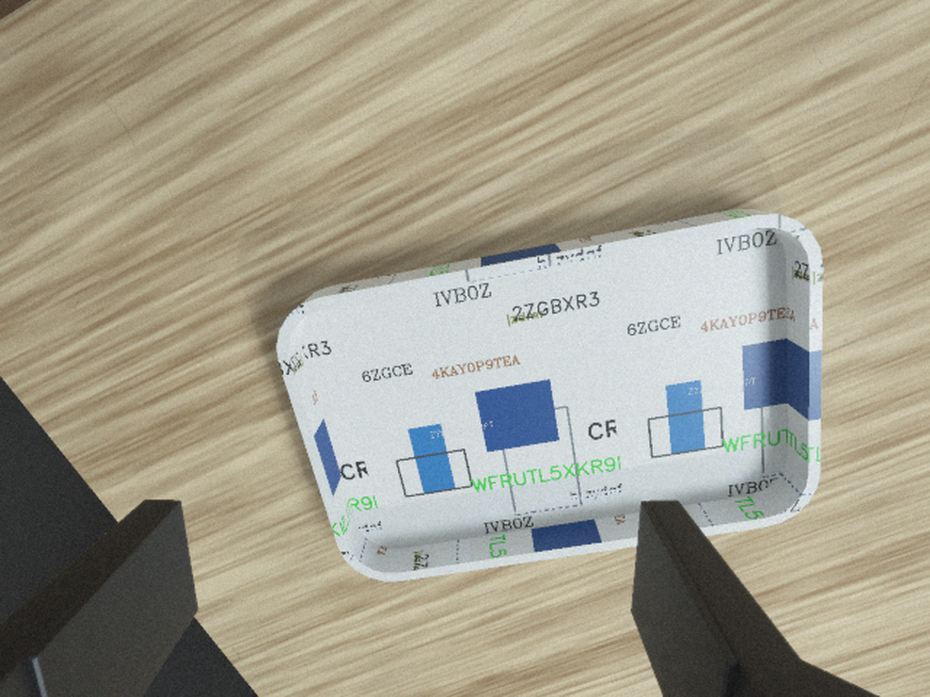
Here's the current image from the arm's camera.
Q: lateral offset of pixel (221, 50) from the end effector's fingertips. Close to 0.084 m to the left.
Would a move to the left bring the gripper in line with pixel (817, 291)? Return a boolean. false
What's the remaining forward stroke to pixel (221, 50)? 0.153 m along the approach axis.
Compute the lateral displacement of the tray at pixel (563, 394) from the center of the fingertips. Looks like 0.051 m to the right.
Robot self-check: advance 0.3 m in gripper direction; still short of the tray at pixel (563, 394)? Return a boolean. false
